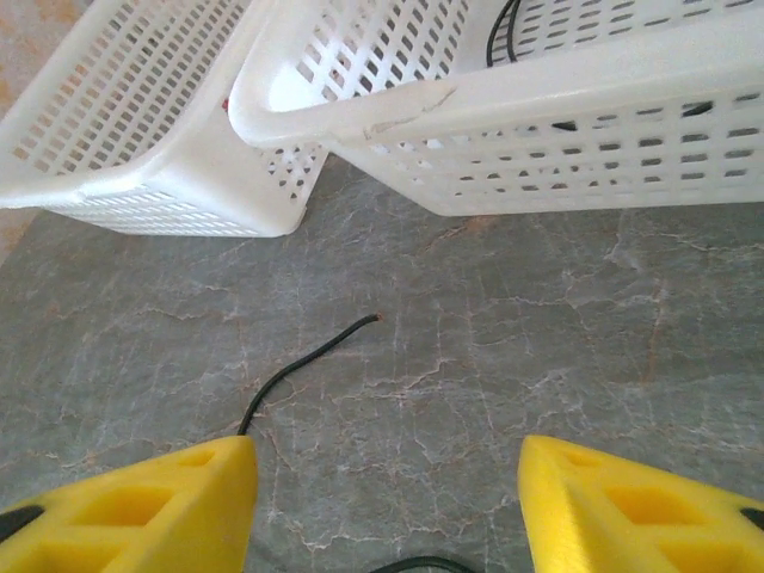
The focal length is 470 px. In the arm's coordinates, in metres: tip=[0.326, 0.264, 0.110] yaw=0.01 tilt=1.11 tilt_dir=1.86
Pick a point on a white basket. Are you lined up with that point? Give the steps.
White basket: pixel (627, 106)
Where the gripper would land, going straight down: (516, 512)
Gap right in the picture: about 0.061 m
Gap up in the picture: about 0.059 m
Picture right, in the arm's axes = (cos(yaw), sin(yaw)) = (cos(0.01), sin(0.01)) = (1.000, 0.010)
Picture up, in the arm's axes = (-sin(yaw), cos(yaw)) = (-0.010, 1.000)
Move = gap right * picture right + gap up * picture up = 0.061 * (1.000, 0.010) + 0.059 * (-0.010, 1.000) = (0.060, 0.060) m
Target = tip + move = (0.326, 0.264) + (0.060, 0.060) = (0.386, 0.324) m
Distance to move = sqrt(0.060^2 + 0.060^2) = 0.085 m
Lined up (within 0.02 m)? 0.085 >= 0.02, so no
